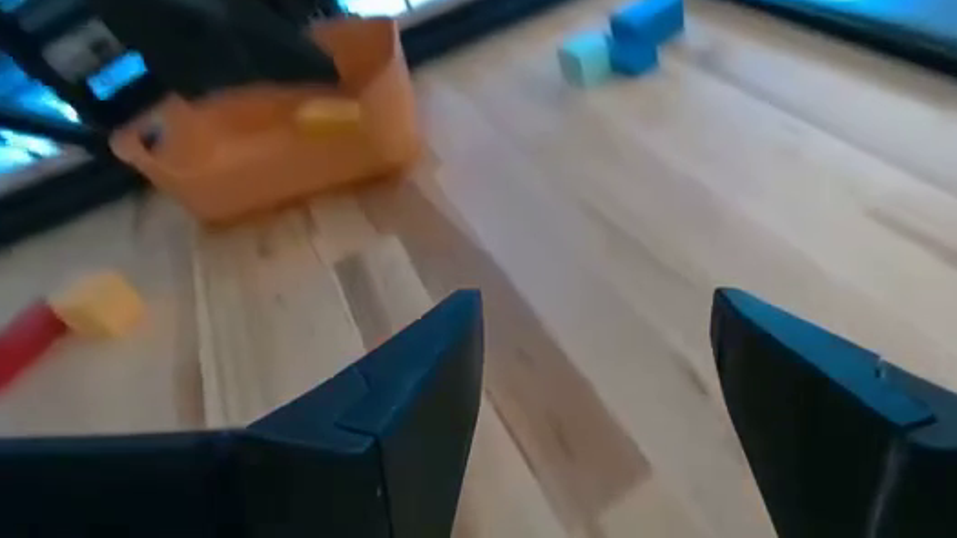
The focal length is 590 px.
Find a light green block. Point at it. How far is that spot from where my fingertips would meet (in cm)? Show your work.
Where the fingertips would meet: at (606, 313), depth ≈ 10.9 cm
Light green block: at (584, 57), depth ≈ 47.4 cm
Forward = object depth - fingertip depth = 47.4 - 10.9 = 36.5 cm
Right of the fingertips ≈ 1.7 cm
Down from the fingertips ≈ -14.2 cm
Distance = √(forward² + right² + down²) = √(36.5² + 1.7² + (-14.2)²) = 39.2 cm
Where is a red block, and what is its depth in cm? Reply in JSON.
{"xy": [17, 345], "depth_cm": 36.4}
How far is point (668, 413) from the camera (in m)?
0.260
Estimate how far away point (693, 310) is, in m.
0.299
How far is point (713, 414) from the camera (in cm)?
25.5
